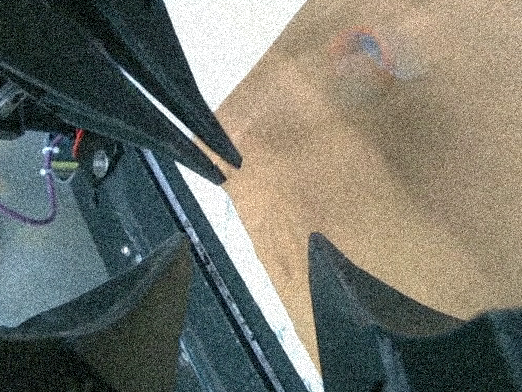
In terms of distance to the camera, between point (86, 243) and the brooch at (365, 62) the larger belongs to point (86, 243).
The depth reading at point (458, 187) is 9 in.
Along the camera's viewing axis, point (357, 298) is 3 in out.
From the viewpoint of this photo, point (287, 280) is 12 in away.
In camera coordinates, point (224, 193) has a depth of 13 in.
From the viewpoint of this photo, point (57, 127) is 18 in away.
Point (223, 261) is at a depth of 14 in.
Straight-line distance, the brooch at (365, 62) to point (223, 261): 8 in.
